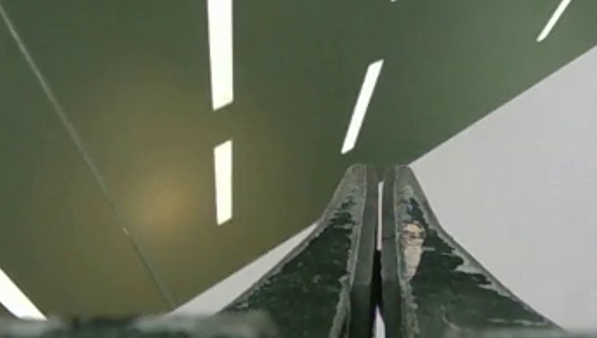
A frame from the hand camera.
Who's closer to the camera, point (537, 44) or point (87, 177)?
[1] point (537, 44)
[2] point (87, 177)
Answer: 2
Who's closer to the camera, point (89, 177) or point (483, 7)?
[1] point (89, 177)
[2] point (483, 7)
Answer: 1
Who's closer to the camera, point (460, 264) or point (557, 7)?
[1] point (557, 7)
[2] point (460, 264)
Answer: 2
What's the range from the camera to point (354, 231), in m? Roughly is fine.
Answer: 0.1m.
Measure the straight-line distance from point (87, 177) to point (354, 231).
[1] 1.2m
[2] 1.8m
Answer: 2
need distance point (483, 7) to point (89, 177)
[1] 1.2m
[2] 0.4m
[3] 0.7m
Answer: 1
